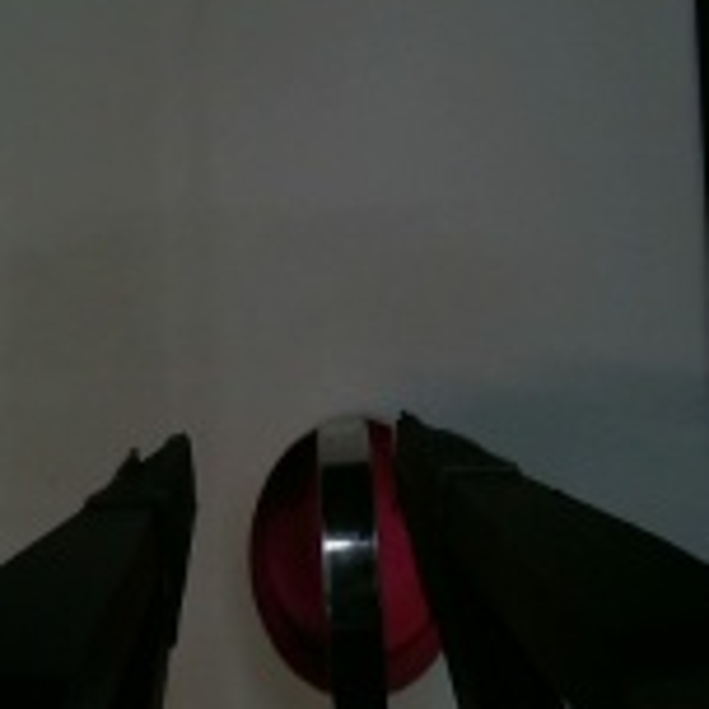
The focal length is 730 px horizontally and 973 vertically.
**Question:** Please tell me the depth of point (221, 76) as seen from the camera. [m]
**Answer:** 0.208m.

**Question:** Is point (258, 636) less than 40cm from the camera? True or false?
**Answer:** True.

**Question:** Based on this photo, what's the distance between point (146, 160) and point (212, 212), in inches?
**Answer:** 0.9in.

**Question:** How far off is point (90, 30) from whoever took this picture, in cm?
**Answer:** 20.8cm.

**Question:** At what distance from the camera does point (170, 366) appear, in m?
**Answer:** 0.204m.

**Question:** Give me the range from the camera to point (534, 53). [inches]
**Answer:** 8.2in.

